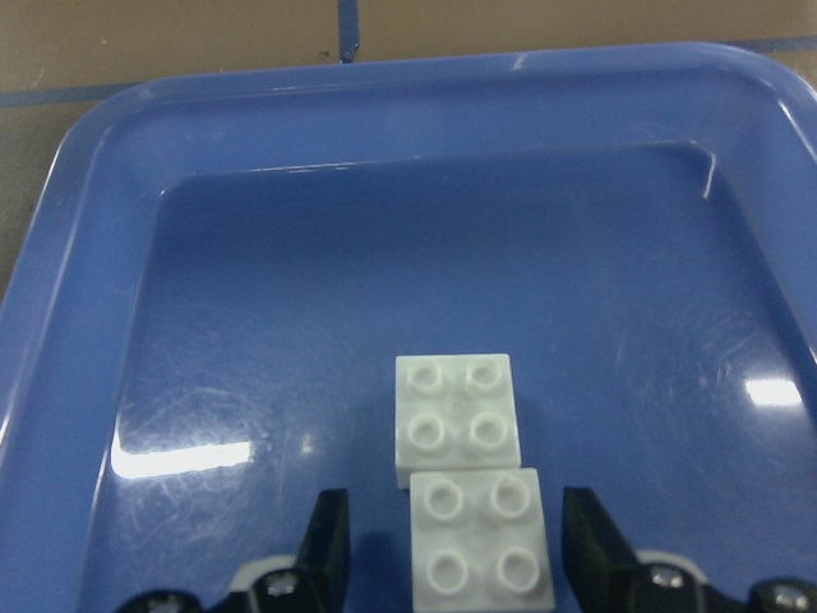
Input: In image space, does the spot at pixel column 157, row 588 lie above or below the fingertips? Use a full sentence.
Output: In the picture, the spot at pixel column 157, row 588 is below the fingertips.
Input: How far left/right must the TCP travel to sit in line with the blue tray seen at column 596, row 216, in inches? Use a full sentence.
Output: Seen from the wrist camera, the blue tray seen at column 596, row 216 is offset from the fingertips by 2.2 in to the right.
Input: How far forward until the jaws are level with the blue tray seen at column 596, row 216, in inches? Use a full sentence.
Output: For the fingertips to be even with the blue tray seen at column 596, row 216, the arm must advance 2.7 in.
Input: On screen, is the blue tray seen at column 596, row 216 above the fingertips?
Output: Yes.
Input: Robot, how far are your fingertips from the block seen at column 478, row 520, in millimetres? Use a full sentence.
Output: The block seen at column 478, row 520 lies roughly 21 mm from the fingertips.
